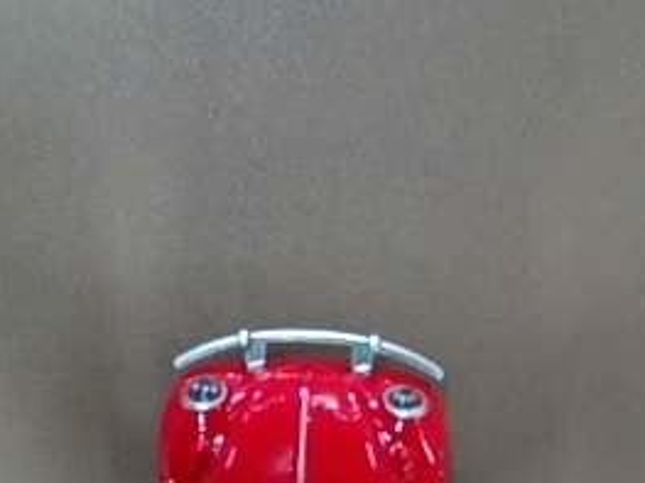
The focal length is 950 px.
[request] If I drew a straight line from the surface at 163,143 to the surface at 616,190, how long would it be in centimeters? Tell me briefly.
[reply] Close to 7.6 centimetres.
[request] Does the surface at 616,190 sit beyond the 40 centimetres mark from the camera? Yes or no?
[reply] no
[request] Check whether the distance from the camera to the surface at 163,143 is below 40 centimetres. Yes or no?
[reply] yes
